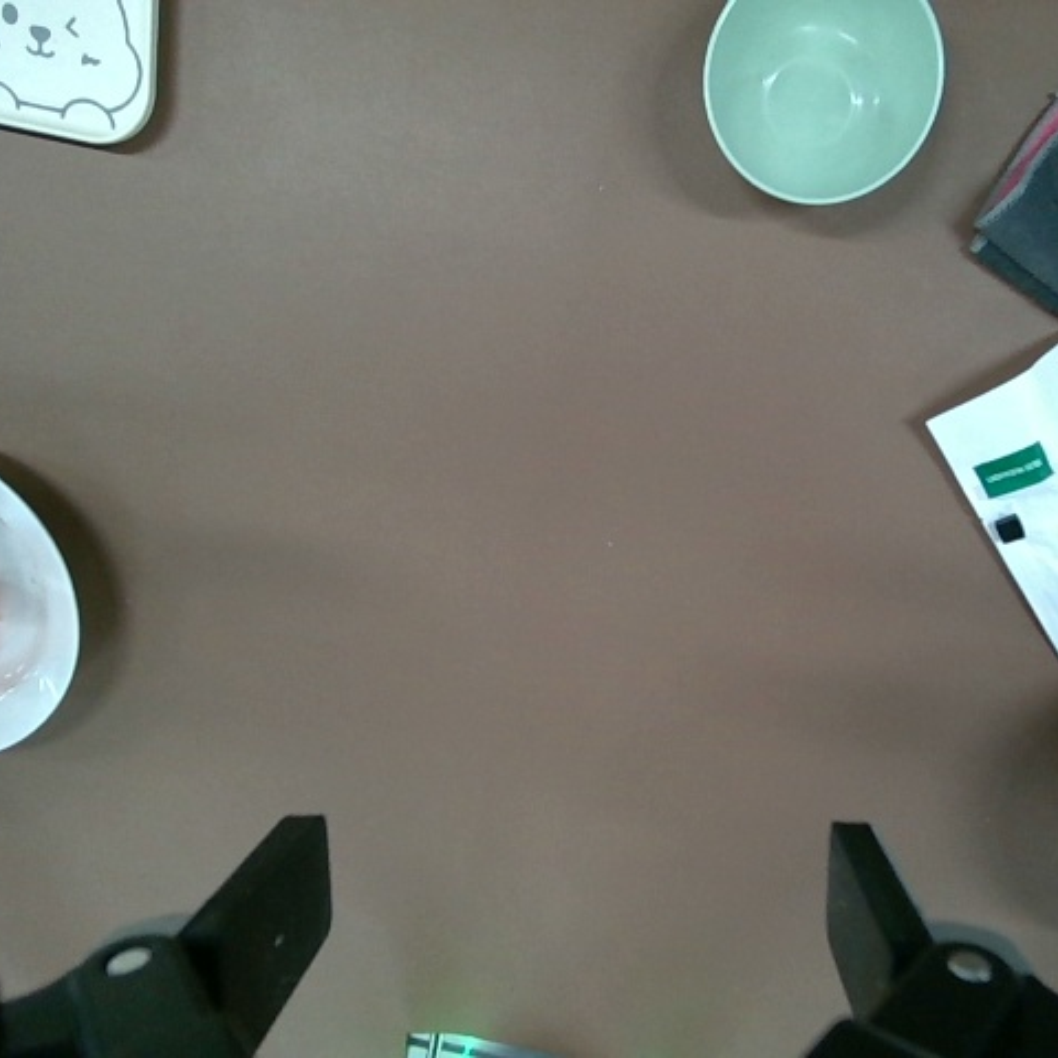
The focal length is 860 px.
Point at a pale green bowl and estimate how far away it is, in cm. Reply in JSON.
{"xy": [821, 87], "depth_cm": 46.6}
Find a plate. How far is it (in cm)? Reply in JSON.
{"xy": [3, 688], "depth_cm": 57.4}
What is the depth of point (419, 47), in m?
0.480
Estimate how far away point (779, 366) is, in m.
0.514
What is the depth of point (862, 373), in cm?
51.3
